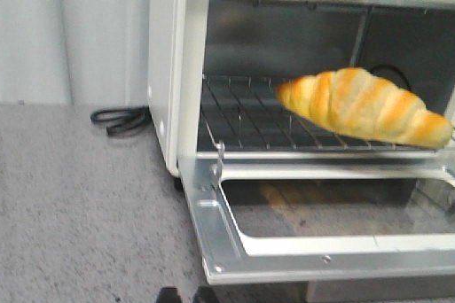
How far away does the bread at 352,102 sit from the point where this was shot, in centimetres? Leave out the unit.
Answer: 37.1
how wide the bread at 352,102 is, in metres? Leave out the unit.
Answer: 0.054
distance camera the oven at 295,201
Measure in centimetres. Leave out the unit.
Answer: 42.8
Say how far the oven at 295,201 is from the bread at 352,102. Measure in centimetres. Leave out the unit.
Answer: 10.8
